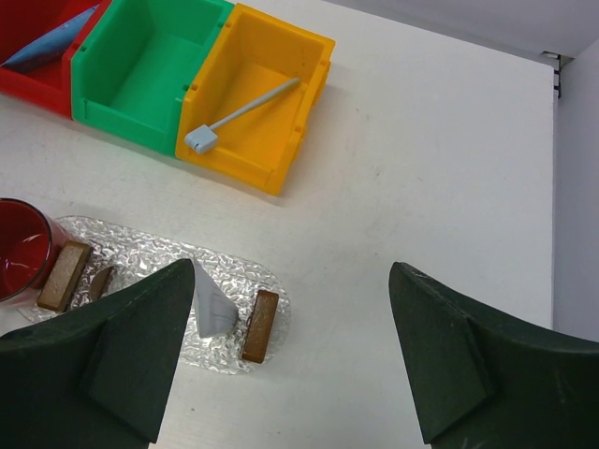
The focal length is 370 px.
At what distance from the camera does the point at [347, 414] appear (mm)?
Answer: The depth is 369 millimeters.
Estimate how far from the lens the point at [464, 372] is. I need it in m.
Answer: Close to 0.083 meters.
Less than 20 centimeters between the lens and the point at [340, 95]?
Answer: no
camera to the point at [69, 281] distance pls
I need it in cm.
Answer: Looks like 30.1 centimeters.
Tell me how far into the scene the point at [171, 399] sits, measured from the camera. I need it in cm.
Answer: Close to 35.5 centimeters.
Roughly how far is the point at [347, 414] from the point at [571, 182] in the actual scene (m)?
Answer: Best guess: 0.420 meters.
